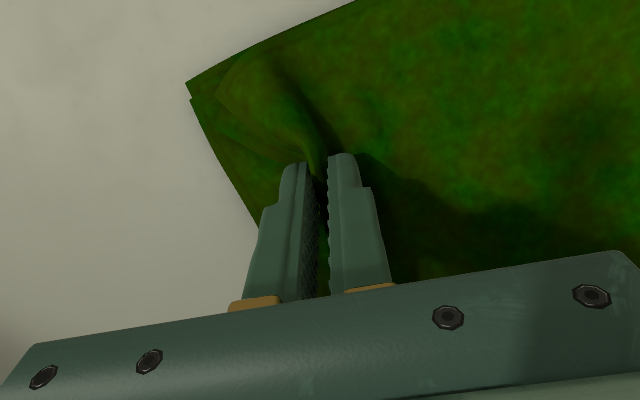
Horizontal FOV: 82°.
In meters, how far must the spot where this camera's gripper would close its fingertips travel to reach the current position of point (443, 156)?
0.054

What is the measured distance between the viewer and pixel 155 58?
174 millimetres

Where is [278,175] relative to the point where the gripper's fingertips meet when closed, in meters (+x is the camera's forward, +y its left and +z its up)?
(0.022, 0.021, 0.003)

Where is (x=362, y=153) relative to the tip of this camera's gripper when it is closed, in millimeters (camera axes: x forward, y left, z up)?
(7, -17, 11)

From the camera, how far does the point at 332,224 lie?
107 mm

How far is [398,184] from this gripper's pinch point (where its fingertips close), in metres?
0.035

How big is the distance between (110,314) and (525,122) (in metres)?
0.227

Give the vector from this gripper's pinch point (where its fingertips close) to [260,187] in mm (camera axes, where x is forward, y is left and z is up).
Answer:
(22, 29, -3)

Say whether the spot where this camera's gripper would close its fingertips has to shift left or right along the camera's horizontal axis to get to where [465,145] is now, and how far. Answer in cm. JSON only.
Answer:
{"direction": "right", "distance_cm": 6.1}

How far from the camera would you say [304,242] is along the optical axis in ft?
0.356

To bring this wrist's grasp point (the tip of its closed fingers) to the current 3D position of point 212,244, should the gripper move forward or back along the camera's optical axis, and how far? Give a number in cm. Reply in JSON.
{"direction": "forward", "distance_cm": 3.7}

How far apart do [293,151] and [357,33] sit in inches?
2.22

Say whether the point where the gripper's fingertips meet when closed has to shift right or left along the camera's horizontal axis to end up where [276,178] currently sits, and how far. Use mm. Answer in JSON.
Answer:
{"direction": "left", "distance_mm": 22}

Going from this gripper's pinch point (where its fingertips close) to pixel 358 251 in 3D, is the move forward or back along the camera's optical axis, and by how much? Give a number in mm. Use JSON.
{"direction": "back", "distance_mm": 59}

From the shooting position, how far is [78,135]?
0.185 meters

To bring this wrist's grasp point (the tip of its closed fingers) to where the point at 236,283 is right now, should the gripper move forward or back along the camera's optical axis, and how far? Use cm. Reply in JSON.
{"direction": "forward", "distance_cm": 4.0}

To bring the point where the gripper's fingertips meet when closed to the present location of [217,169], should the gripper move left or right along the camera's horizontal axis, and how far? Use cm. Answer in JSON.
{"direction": "left", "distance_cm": 5.1}

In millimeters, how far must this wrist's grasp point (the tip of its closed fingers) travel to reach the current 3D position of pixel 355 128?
26

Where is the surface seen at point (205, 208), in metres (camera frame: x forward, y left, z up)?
(0.186, 0.057, -0.004)

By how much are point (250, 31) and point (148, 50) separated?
1.95 inches
